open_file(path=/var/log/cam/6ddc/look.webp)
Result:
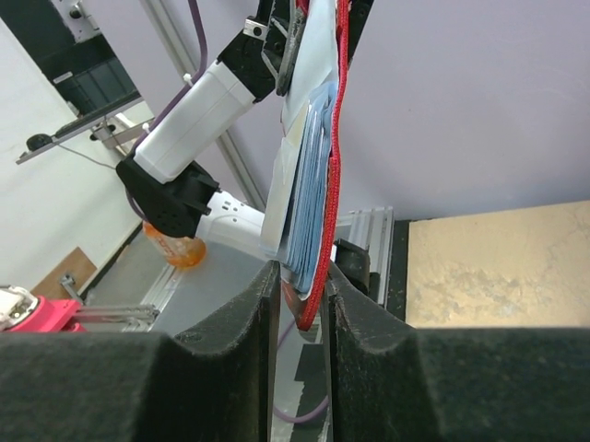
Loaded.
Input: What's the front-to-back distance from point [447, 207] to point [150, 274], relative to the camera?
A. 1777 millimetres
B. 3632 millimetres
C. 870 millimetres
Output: A. 1777 millimetres
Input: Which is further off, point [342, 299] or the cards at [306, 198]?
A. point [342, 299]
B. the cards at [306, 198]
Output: B. the cards at [306, 198]
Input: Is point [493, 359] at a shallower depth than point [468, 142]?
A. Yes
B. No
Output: A. Yes
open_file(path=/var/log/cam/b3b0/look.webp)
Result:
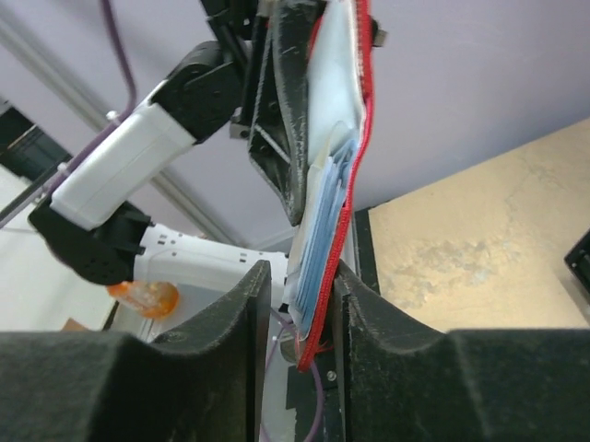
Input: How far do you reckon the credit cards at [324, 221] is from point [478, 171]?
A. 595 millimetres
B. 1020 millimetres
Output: A. 595 millimetres
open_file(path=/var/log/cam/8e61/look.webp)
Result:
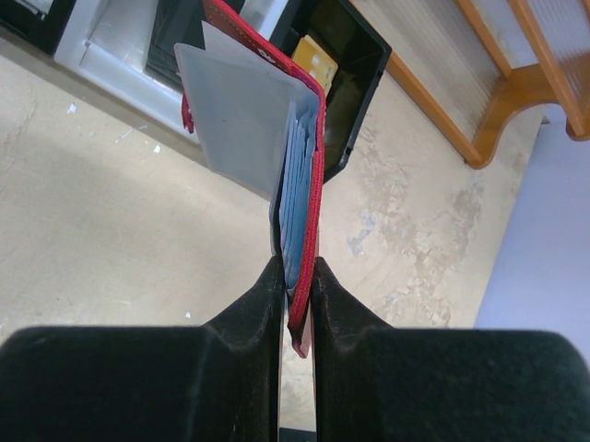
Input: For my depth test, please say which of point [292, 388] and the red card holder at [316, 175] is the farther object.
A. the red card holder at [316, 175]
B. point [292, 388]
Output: B. point [292, 388]
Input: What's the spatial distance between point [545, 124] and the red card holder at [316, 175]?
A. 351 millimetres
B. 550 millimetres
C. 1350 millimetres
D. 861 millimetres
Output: D. 861 millimetres
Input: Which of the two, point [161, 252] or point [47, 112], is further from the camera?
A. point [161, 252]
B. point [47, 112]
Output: A. point [161, 252]
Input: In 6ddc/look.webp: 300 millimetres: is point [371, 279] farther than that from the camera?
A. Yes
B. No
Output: A. Yes
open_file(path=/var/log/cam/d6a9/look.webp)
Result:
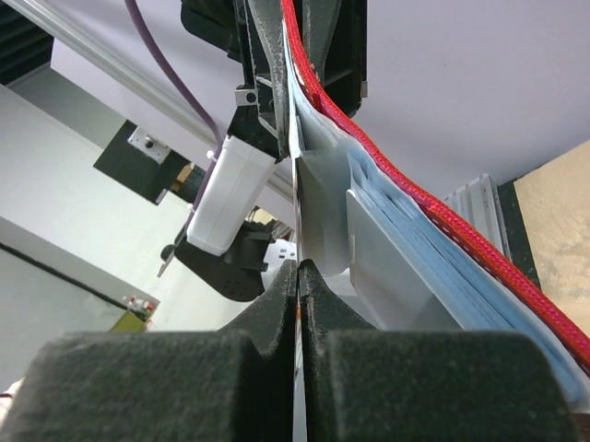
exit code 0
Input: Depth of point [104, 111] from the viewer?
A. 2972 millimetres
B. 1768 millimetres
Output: A. 2972 millimetres
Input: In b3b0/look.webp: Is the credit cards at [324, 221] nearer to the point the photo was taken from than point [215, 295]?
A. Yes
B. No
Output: A. Yes
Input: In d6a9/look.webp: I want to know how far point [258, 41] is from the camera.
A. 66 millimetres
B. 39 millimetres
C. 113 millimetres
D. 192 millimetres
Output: D. 192 millimetres
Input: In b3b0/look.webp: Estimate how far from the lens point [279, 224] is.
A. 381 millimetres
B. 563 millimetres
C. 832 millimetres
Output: C. 832 millimetres
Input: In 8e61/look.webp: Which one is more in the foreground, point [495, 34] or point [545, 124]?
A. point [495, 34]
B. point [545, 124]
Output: A. point [495, 34]
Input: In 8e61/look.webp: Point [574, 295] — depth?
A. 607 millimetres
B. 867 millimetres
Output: A. 607 millimetres
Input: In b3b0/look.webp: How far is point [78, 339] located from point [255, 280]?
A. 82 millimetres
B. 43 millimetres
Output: A. 82 millimetres
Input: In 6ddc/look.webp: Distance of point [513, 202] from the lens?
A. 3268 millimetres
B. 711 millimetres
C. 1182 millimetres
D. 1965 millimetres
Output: B. 711 millimetres
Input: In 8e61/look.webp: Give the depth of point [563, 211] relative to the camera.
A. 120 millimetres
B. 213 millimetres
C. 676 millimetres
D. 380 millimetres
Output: C. 676 millimetres
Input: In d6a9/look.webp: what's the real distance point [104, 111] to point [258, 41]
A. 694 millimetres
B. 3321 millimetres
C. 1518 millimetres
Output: B. 3321 millimetres
